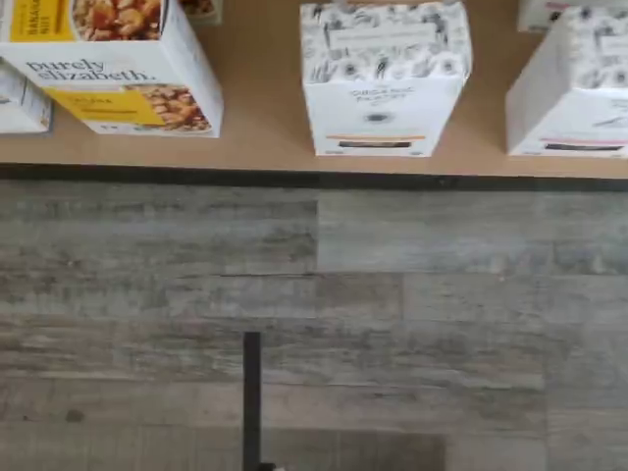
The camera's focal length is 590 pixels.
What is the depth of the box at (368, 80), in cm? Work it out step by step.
Physical span: about 12.0 cm
Opposite edges: (302, 81), (466, 79)
Apparent span = sqrt((466 - 302)^2 + (81 - 79)^2) = 164 px
Depth = focal length * physical span / apparent span = 590 * 12.0 / 164 = 43.2 cm
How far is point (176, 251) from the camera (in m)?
0.683
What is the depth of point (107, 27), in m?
0.425
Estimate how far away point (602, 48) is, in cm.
43.2
